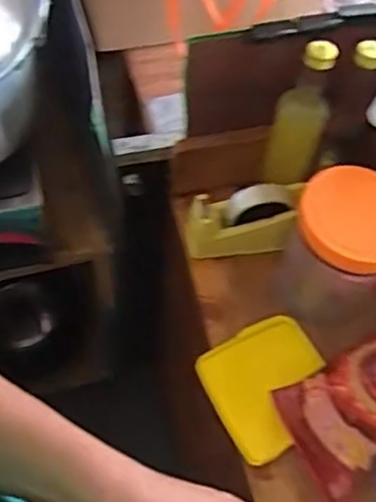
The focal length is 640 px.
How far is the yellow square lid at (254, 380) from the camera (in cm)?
75.8
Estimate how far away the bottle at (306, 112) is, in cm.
77.3
